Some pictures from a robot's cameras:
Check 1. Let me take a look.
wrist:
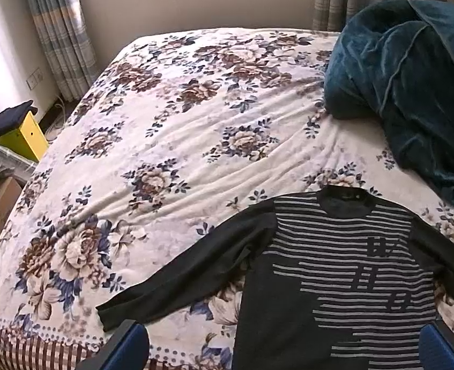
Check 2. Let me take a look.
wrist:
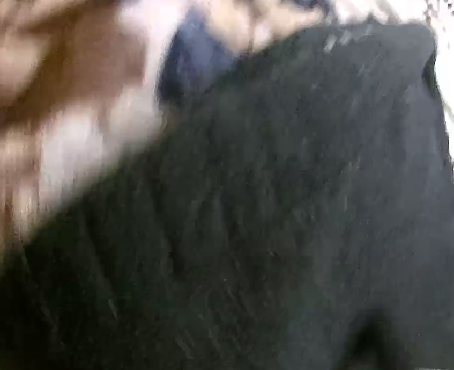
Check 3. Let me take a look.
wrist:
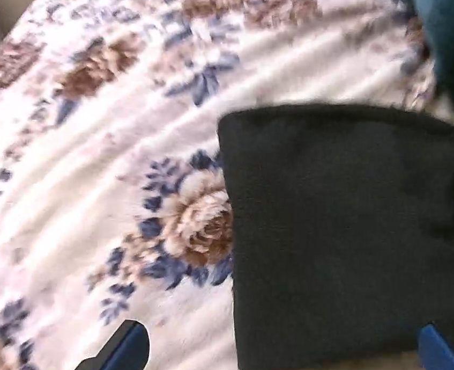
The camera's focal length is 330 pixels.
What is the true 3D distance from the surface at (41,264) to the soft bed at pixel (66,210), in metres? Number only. 0.064
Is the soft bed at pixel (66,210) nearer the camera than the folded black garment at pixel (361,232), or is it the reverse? folded black garment
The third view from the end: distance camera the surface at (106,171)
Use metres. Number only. 1.163
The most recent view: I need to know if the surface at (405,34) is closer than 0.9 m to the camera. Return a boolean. true
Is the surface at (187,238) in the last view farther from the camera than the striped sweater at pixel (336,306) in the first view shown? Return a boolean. false
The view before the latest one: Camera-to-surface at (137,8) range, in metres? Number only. 0.115
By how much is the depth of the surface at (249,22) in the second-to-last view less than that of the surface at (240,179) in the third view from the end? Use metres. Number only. 0.922
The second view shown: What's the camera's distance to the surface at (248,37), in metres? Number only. 0.150
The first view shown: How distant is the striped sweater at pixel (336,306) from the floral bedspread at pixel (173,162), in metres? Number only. 0.724
